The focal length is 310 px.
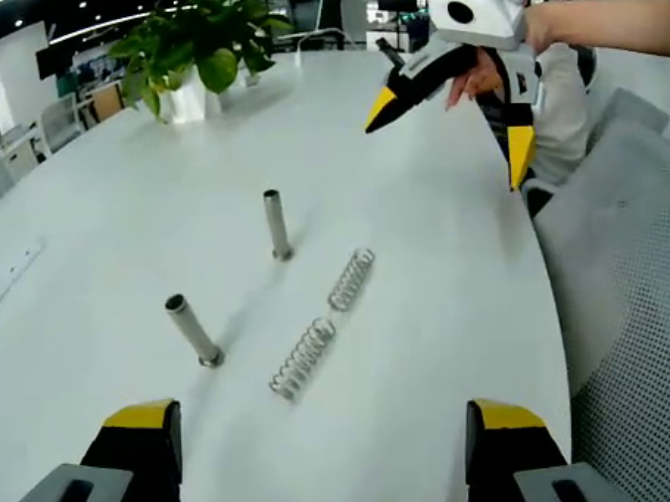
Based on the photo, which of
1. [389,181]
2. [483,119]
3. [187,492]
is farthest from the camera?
[483,119]

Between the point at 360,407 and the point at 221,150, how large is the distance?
0.398 metres

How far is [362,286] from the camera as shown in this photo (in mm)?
219

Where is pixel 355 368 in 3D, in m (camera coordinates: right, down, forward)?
(0.012, 0.068, 0.171)

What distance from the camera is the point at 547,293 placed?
20.5 centimetres

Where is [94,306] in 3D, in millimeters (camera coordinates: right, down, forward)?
(-206, 45, 207)

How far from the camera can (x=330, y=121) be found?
488 mm

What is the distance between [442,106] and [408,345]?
555mm

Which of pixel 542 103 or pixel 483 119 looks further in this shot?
pixel 483 119

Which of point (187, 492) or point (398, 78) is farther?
point (398, 78)

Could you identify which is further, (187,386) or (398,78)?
(398,78)

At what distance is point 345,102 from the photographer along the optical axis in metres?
0.580

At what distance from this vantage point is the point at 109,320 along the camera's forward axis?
7.75 inches

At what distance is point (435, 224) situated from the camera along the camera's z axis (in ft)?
0.888

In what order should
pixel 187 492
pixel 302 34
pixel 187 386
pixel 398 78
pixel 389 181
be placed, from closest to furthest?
pixel 187 492
pixel 187 386
pixel 398 78
pixel 389 181
pixel 302 34

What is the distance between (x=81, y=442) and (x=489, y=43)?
0.425m

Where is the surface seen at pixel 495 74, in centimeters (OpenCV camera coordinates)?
(15.8, -17.4, 24.0)

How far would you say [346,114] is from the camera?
1.692 feet

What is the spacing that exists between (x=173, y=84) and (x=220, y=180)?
13.17 inches

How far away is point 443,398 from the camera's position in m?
0.154

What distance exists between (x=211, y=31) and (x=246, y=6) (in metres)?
0.091

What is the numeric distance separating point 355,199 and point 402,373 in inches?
7.19

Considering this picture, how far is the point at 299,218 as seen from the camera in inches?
11.09
